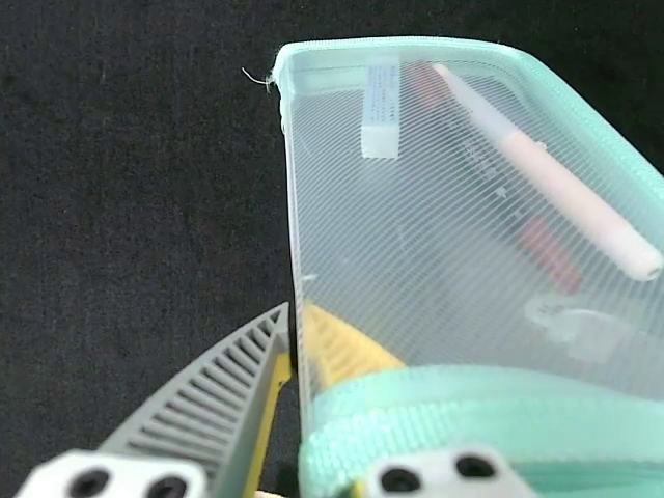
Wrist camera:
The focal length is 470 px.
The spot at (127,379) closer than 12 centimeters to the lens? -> No.
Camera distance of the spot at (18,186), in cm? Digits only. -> 26.1
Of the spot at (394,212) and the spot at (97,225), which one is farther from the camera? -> spot at (97,225)
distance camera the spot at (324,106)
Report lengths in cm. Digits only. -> 22.1
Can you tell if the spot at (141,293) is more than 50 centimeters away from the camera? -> No.
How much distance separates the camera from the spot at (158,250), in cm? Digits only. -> 26.2
